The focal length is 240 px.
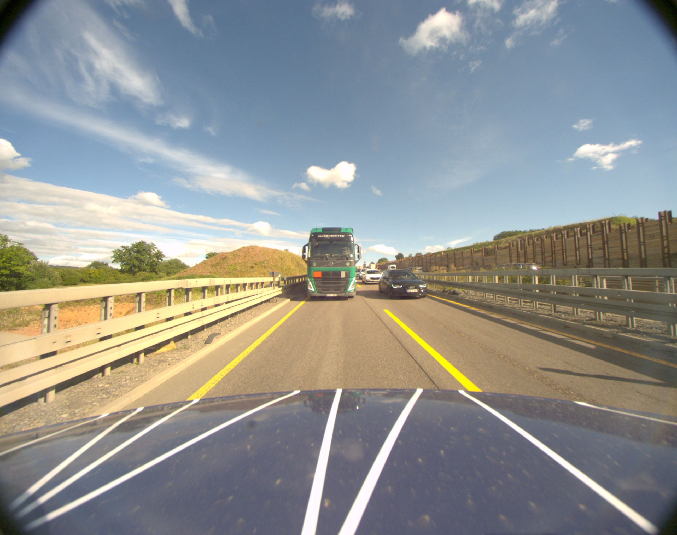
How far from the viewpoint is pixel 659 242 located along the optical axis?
16.6 meters

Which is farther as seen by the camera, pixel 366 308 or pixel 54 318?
pixel 366 308

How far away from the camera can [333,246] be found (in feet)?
42.1

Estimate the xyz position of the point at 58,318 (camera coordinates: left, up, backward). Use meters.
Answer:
(3.19, -0.54, -2.70)

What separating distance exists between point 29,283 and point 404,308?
101 metres

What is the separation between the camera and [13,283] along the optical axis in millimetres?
61055

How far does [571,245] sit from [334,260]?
1003 inches

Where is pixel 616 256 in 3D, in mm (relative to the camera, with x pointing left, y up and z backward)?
(-22342, 1091, -19182)

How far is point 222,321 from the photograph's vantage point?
20.1ft

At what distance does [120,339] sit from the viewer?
3322 mm

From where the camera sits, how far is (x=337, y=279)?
11.8m

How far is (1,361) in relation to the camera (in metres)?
2.15

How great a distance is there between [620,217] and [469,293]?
7043cm

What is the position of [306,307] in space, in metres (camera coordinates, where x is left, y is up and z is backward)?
(1.50, -1.67, -10.58)

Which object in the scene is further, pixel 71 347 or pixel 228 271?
pixel 228 271

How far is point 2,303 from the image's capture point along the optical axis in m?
28.1

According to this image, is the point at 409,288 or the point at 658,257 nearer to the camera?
the point at 409,288

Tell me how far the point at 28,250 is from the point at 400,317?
99644 mm

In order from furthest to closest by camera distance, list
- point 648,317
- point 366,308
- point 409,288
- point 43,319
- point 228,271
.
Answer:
point 228,271 > point 409,288 > point 366,308 > point 648,317 > point 43,319

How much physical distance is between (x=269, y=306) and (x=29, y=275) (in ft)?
317

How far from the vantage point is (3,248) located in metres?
59.1

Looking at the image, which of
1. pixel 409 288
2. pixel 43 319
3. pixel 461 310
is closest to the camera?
pixel 43 319

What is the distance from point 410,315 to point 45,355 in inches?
315
